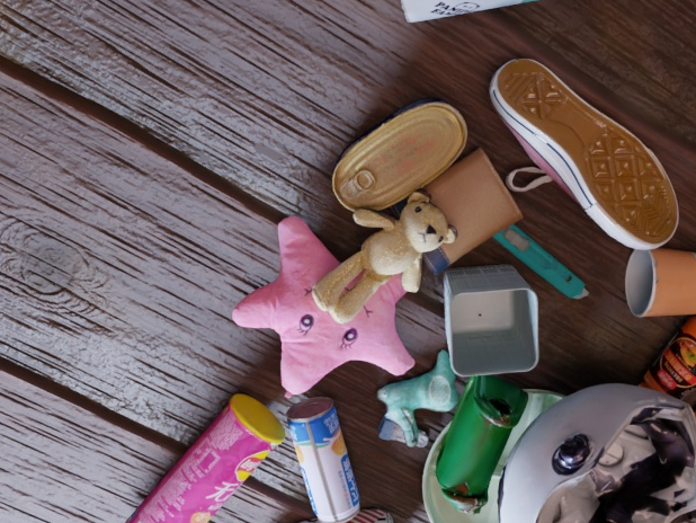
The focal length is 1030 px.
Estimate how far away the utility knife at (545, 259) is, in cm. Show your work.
Edge pixels: (503, 229), (582, 298)
Real size across the view ≈ 11.3 cm
Apparent size = √((582 - 503)² + (298 - 229)²) = 105 px
Depth = focal length × real size / apparent size = 1030 × 11.3 / 105 = 110.8 cm
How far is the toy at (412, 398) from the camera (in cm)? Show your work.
Edge pixels: (446, 350), (381, 439)
Real size across the view ≈ 12.1 cm
Apparent size = √((446 - 381)² + (439 - 350)²) = 110 px
Depth = focal length × real size / apparent size = 1030 × 12.1 / 110 = 113.3 cm
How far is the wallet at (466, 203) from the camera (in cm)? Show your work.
Edge pixels: (425, 261), (515, 201)
Real size across the view ≈ 11.3 cm
Apparent size = √((515 - 425)² + (261 - 201)²) = 108 px
Depth = focal length × real size / apparent size = 1030 × 11.3 / 108 = 107.8 cm
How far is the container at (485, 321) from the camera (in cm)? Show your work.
Edge pixels: (491, 264), (491, 375)
Real size across the view ≈ 11.5 cm
Apparent size = 375 - 264 = 111 px
Depth = focal length × real size / apparent size = 1030 × 11.5 / 111 = 106.7 cm
